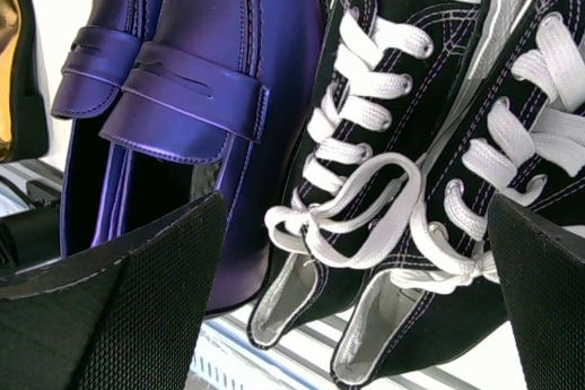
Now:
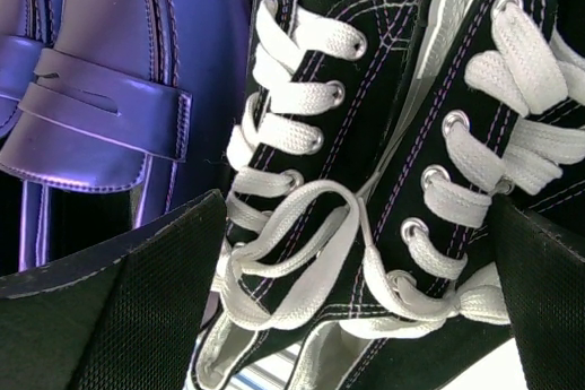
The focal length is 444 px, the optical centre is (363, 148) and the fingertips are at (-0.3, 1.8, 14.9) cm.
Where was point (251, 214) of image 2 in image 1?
[330, 177]
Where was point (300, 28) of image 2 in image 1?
[380, 33]
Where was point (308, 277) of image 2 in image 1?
[372, 233]
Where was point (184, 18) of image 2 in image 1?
[270, 23]
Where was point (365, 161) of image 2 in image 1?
[420, 143]
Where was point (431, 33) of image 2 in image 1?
[483, 43]
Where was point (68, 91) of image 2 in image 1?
[170, 76]
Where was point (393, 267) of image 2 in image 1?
[433, 219]
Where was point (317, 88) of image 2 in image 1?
[394, 78]
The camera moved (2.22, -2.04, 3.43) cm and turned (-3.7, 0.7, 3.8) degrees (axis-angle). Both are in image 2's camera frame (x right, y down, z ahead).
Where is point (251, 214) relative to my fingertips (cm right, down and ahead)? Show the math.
Match in image 1: (330, 177)
Lens distortion: small
With the camera's turn undone = (330, 177) rotated by (3.7, -0.7, -3.8) degrees = (326, 151)
Shift in x = 326 − 251 = 75 px
Pixels from centre = 326 − 363 = -37 px
Depth = (focal length × move right − pixels from centre × move ahead) / shift = (444 × 2.22 − (-37) × 3.43) / 75 = (985.68 − (-126.91)) / 75 = 1112.59 / 75 = 14.8 cm
Right of the camera = (x − centre x) × depth / focal length = (251 − 363) × 14.8 / 444 = -3.7 cm
Down from the camera = (y − centre y) × depth / focal length = (214 − 148) × 14.8 / 444 = 2.2 cm
From the fingertips = (right, down, depth) − fingertips = (-3.7, 2.2, 14.8) − (-0.3, 1.8, 14.9) = (-3.4, 0.4, -0.1) cm
Between the fingers? maybe
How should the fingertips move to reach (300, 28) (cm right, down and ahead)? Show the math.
Match in image 1: (380, 33)
Lens distortion: small
With the camera's turn undone = (380, 33) rotated by (3.7, -0.7, -3.8) degrees = (366, 1)
Shift in x = 366 − 300 = 66 px
Pixels from centre = 366 − 363 = 3 px
Depth = (focal length × move right − pixels from centre × move ahead) / shift = (444 × 2.22 − 3 × 3.43) / 66 = (985.68 − 10.29) / 66 = 975.39 / 66 = 14.8 cm
Right of the camera = (x − centre x) × depth / focal length = (300 − 363) × 14.8 / 444 = -2.1 cm
Down from the camera = (y − centre y) × depth / focal length = (28 − 148) × 14.8 / 444 = -4.0 cm
From the fingertips = (right, down, depth) − fingertips = (-2.1, -4.0, 14.8) − (-0.3, 1.8, 14.9) = (-1.8, -5.8, -0.1) cm
Between the fingers? no
